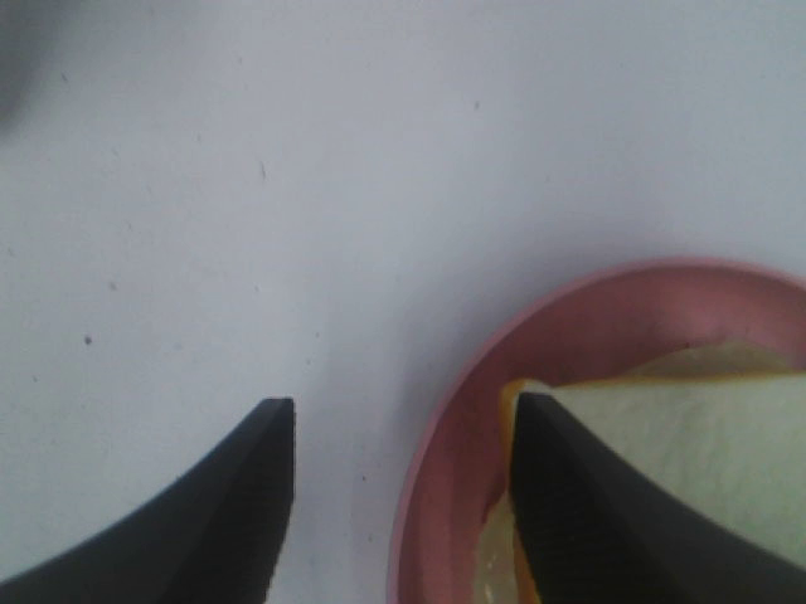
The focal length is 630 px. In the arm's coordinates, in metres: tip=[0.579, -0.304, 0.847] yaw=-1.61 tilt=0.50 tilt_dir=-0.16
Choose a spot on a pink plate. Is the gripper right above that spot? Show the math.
Pink plate: pixel (622, 317)
Where the gripper would land: (375, 402)
Offset right in the picture ≈ 0.081 m
Offset up in the picture ≈ 0.030 m
Picture right, in the arm's axes = (cos(yaw), sin(yaw)) = (cos(-1.61), sin(-1.61)) = (-0.039, -0.999)
Picture up, in the arm's axes = (-sin(yaw), cos(yaw)) = (0.999, -0.039)
Move = offset right × picture right + offset up × picture up = 0.081 × (-0.039, -0.999) + 0.030 × (0.999, -0.039) = (0.027, -0.082) m
Goal = tip + move = (0.579, -0.304) + (0.027, -0.082) = (0.606, -0.386) m
Length of the move = √(0.027² + (-0.082)²) = 0.086 m
Lined up (within 0.02 m)? 0.086 ≥ 0.02, so no
